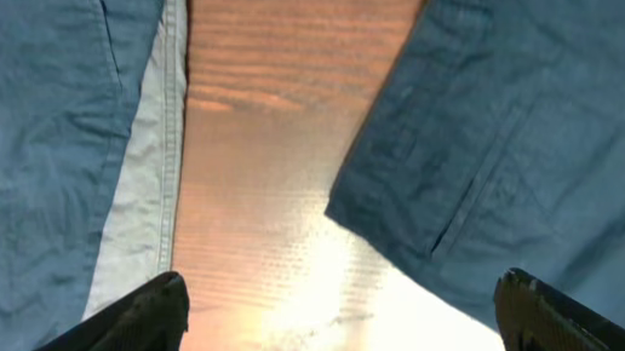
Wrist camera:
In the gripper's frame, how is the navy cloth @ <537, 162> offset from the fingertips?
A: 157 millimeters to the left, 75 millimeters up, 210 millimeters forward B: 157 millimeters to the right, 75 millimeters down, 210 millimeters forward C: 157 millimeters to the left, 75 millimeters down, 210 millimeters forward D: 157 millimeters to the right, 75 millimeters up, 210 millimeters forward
B
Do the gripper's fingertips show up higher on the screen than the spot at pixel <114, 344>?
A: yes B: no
A
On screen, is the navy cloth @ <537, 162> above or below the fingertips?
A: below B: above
B
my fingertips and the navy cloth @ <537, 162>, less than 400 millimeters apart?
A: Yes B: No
A
